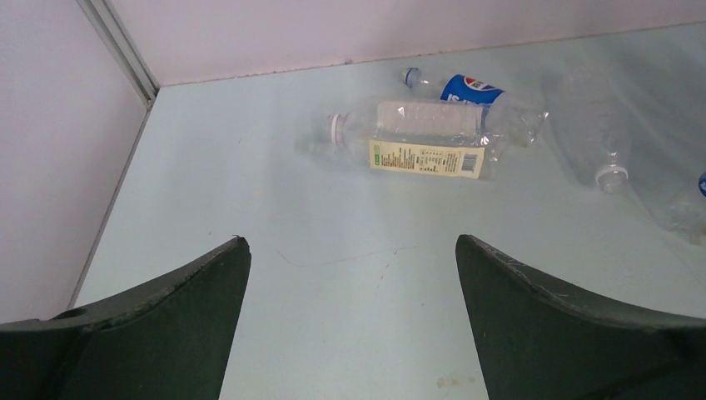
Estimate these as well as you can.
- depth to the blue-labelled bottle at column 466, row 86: 0.504 m.
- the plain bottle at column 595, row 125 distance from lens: 0.445 m.
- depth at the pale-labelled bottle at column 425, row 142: 0.427 m.
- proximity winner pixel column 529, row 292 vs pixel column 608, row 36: Pixel column 529, row 292.
